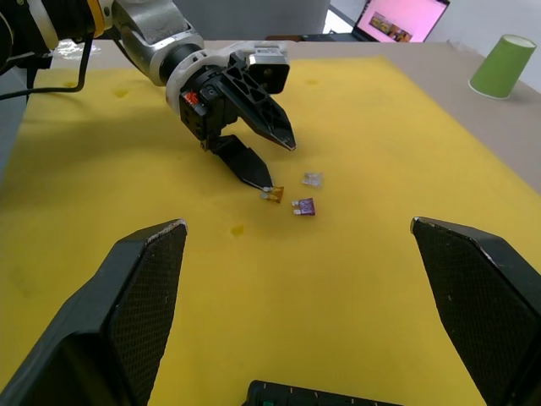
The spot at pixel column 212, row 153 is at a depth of 12.8 inches.
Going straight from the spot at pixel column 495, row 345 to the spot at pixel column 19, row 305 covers 9.9 inches.
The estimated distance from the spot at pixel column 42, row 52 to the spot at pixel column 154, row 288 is 11.1 inches.
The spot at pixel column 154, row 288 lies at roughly 3.0 inches from the camera.
